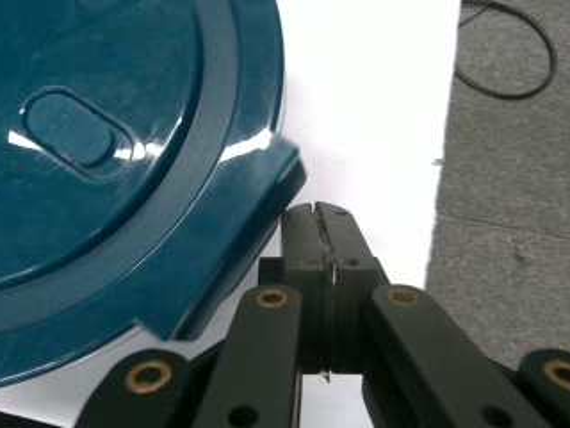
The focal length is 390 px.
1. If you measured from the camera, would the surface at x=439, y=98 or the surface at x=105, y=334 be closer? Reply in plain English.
Weighing the surface at x=439, y=98 against the surface at x=105, y=334 for camera distance, the nearer is the surface at x=105, y=334.
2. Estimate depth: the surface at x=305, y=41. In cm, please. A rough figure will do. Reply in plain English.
In this image, the depth of the surface at x=305, y=41 is roughly 18 cm.
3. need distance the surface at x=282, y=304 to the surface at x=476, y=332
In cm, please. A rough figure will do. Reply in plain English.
Going straight from the surface at x=282, y=304 to the surface at x=476, y=332 covers 79 cm.
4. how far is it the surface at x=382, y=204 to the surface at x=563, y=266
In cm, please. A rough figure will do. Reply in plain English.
The segment joining the surface at x=382, y=204 and the surface at x=563, y=266 has a length of 80 cm.
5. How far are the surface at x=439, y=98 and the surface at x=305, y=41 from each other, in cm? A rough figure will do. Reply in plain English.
The real-world distance between the surface at x=439, y=98 and the surface at x=305, y=41 is approximately 7 cm.
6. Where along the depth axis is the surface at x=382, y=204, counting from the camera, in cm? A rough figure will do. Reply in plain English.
The distance between the camera and the surface at x=382, y=204 comes out to 16 cm.
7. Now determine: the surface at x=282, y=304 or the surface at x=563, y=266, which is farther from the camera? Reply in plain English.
Between the surface at x=282, y=304 and the surface at x=563, y=266, the greater distance from the camera belongs to the surface at x=563, y=266.
